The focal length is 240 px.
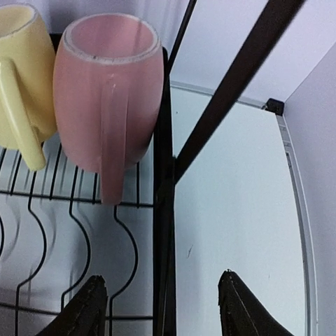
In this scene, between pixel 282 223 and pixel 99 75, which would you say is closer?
pixel 99 75

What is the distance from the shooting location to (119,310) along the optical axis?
0.170 m

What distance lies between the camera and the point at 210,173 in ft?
0.830

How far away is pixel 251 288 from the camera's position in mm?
204

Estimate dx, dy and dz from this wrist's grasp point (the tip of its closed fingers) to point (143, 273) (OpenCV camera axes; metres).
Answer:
(-0.017, 0.037, 0.096)

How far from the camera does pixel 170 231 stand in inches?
5.04

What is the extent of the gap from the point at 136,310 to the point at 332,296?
22.9 cm

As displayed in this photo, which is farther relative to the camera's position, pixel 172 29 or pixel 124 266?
pixel 172 29

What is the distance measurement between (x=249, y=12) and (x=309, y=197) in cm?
24.6

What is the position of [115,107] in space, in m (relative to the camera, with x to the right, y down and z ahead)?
(-0.030, -0.034, 0.130)

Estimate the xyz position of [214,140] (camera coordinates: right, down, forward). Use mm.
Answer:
(53, -31, 274)

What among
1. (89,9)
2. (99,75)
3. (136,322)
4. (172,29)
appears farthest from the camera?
(172,29)

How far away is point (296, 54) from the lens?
0.895 ft

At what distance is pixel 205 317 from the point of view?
183mm

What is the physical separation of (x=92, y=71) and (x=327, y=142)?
0.290 meters

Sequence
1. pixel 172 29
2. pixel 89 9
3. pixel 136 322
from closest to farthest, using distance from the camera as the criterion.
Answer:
pixel 136 322, pixel 89 9, pixel 172 29

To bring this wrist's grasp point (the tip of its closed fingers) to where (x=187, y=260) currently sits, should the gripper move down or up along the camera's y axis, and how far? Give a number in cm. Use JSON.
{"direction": "down", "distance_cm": 3.1}

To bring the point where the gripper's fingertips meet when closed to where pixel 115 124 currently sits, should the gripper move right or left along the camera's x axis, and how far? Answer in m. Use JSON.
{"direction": "left", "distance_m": 0.028}

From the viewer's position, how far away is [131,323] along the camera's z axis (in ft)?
0.549

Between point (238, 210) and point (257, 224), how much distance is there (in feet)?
0.089

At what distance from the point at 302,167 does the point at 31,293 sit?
1.159ft

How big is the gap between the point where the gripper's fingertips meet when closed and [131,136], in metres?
0.097

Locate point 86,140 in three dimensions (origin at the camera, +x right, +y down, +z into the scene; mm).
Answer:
(-54, -18, 154)

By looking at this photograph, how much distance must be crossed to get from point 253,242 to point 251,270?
0.094ft

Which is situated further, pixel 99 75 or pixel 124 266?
pixel 124 266

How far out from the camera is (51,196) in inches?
7.80

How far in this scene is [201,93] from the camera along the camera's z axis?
1.038 feet
